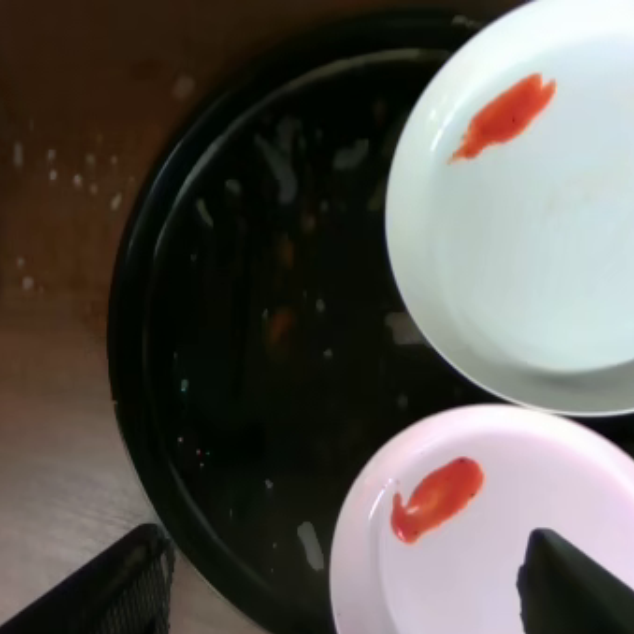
Q: How far is the dirty plate at (494, 470) beyond where the jaws currently end, along the gripper axis? A rough figure will do.
A: 185 mm
Q: Compared with the jaws, is the dirty plate at (494, 470) on the left or the right?
A: right
Q: gripper to the round black tray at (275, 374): go left or go right?
A: left
